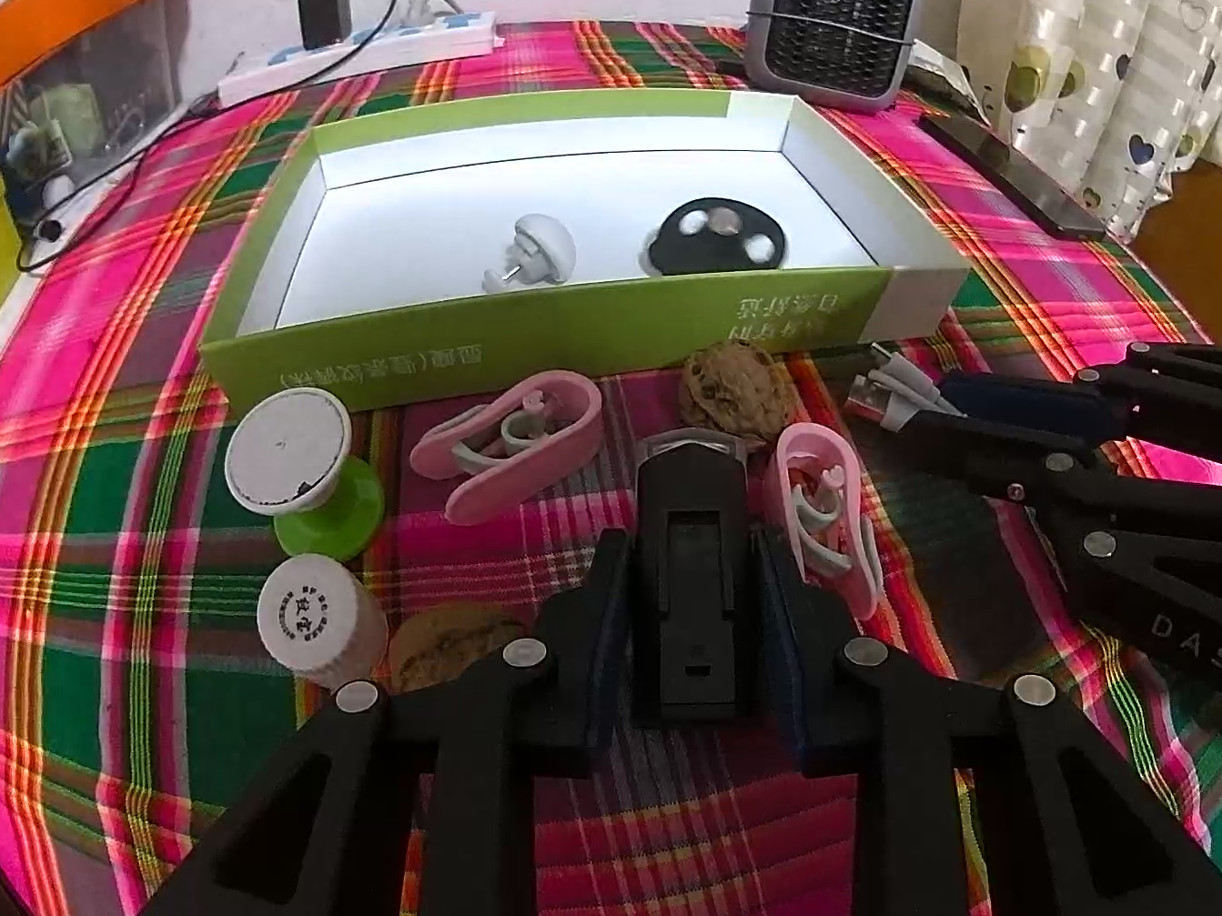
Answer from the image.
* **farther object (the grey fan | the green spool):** The grey fan
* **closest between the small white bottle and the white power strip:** The small white bottle
